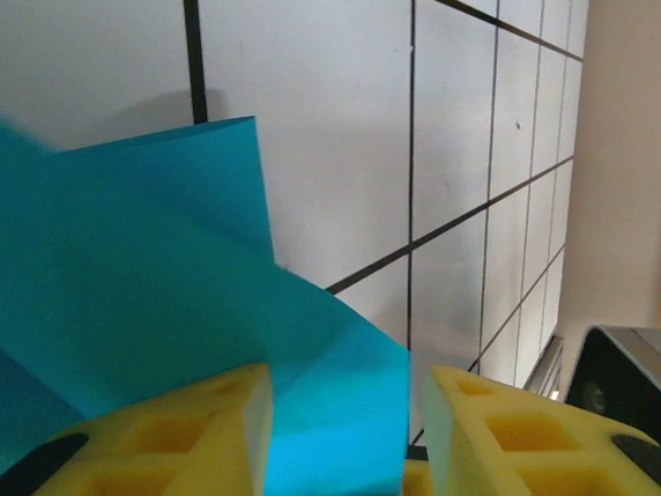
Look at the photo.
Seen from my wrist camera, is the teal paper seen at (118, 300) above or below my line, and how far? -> 2.3 centimetres up
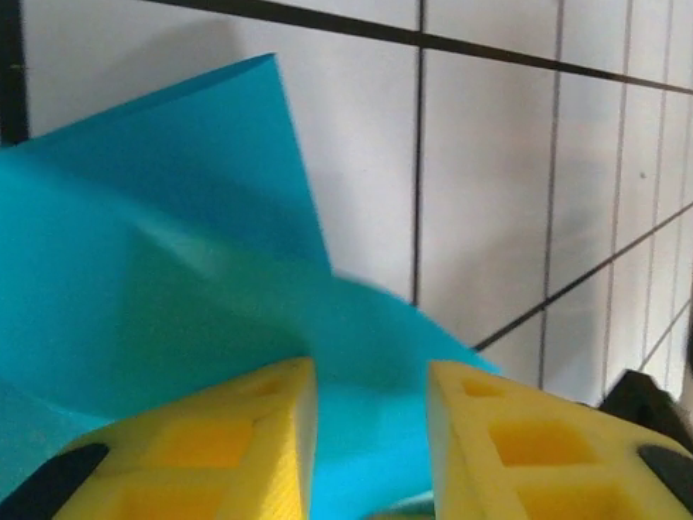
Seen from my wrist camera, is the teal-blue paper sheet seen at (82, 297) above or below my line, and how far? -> 2.1 centimetres up
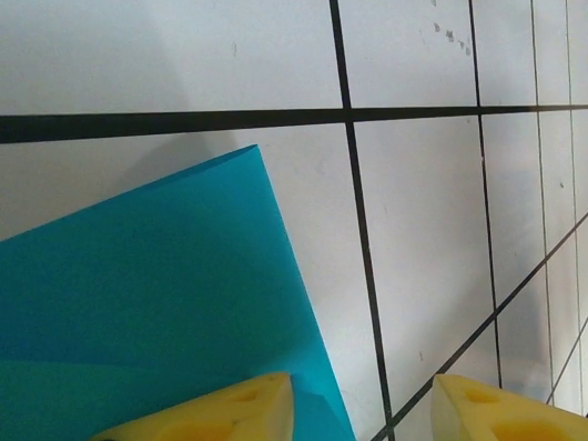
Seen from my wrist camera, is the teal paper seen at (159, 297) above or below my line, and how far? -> 2.8 centimetres up
